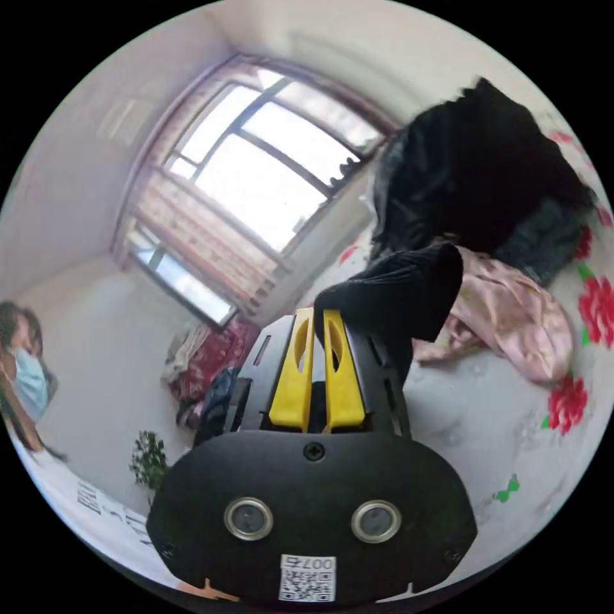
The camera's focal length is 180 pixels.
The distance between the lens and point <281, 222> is 1.81 m.
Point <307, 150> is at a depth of 1.53 m.
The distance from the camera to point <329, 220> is 1.56 m.
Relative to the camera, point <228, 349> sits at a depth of 1.70 m.
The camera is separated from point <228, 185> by 1.62 m.
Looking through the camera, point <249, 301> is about 1.98 m away.
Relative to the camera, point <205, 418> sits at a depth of 0.80 m.
